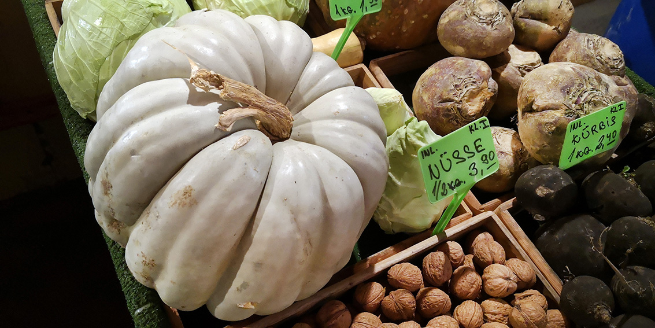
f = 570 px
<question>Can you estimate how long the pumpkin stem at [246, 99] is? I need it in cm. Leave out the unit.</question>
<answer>16.0</answer>
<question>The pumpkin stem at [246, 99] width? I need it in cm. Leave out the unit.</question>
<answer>5.3</answer>
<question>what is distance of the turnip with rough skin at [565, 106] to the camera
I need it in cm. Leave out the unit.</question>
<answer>76.2</answer>
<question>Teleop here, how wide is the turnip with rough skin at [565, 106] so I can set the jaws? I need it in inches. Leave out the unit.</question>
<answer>5.7</answer>
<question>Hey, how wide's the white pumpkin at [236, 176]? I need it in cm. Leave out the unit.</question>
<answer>31.9</answer>
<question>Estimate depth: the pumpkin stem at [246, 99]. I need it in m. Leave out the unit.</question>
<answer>0.589</answer>
